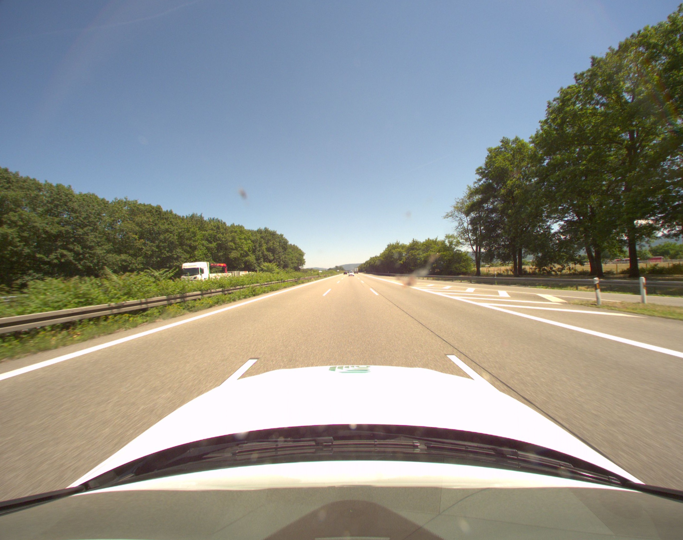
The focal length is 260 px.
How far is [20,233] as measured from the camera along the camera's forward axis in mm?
34623

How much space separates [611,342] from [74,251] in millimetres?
58598

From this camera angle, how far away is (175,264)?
53.5m

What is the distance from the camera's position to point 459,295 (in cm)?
1485

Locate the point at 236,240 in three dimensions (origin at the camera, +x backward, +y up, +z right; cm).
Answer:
(-7547, 807, -3242)

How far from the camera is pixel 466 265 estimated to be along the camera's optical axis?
2173 inches

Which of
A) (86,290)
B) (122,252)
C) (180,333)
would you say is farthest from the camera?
(122,252)

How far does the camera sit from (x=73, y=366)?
4290 mm

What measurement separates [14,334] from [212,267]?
3135 centimetres

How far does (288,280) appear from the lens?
2841 cm

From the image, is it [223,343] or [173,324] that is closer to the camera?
[223,343]

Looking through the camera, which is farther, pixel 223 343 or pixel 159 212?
pixel 159 212

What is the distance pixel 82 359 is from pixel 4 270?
5235 cm

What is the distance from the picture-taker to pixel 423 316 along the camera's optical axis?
8.48 metres

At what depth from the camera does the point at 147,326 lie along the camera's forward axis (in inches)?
295

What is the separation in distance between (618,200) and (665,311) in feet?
62.3

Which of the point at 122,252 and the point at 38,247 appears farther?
the point at 122,252

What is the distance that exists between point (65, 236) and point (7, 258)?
680cm

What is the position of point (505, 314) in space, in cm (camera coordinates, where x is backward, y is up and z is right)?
(-833, -149, 517)

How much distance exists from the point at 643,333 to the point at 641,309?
4.20 m

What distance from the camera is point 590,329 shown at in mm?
6346

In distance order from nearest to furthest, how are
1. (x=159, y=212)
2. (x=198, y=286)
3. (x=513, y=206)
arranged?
1. (x=198, y=286)
2. (x=513, y=206)
3. (x=159, y=212)

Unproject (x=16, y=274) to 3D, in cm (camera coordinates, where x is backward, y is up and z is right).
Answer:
(-4137, -102, -5334)
